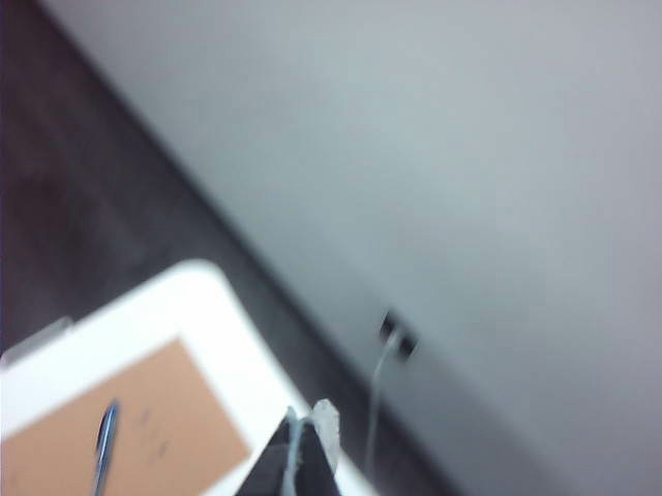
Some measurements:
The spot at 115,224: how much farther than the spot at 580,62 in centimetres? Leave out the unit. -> 108.7
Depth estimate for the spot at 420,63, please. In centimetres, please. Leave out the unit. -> 61.9
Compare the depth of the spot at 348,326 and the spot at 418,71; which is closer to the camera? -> spot at 418,71
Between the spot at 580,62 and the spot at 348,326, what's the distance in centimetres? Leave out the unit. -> 86.1
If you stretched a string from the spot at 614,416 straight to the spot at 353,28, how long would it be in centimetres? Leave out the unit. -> 66.2
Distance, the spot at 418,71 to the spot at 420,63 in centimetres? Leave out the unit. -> 1.2
